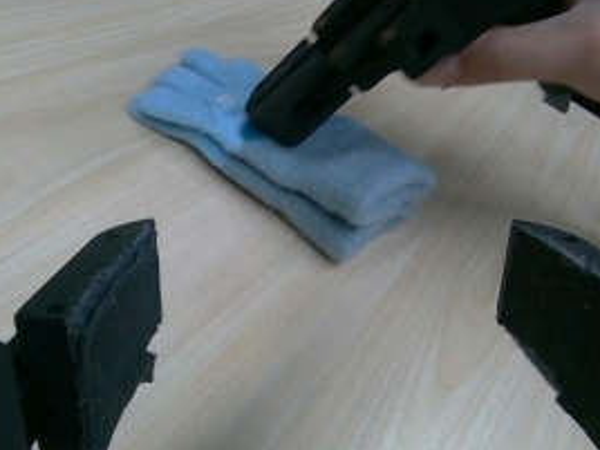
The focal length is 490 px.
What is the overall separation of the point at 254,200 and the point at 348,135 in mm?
52

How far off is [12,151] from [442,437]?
18.8 cm

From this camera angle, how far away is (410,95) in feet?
1.074

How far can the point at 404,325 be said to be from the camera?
0.192 metres

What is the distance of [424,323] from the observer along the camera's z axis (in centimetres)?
19.6

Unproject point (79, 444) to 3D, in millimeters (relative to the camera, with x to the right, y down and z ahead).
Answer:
(-31, 31, 67)

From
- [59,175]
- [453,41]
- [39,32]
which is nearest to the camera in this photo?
[453,41]

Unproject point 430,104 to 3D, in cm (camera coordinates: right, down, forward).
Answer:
(8.8, -8.2, 33.0)

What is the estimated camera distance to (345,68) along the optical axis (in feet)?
0.559

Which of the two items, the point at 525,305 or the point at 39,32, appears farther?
the point at 39,32

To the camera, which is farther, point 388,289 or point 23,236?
point 388,289

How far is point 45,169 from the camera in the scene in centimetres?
18.2

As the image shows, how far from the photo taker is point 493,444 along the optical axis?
0.170 meters

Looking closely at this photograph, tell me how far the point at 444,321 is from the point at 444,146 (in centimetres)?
13.4

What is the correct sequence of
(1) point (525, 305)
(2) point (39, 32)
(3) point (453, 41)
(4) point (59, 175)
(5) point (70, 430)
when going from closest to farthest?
(5) point (70, 430), (1) point (525, 305), (3) point (453, 41), (4) point (59, 175), (2) point (39, 32)

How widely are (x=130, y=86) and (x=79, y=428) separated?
19.9cm

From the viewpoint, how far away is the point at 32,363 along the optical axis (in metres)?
0.064

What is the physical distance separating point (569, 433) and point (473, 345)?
4.5 cm

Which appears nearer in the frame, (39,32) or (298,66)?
(298,66)

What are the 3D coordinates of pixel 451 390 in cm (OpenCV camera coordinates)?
(5.5, 6.0, 17.9)

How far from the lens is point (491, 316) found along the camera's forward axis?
8.32 inches

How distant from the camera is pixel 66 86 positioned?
0.711ft

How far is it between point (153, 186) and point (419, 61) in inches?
4.40
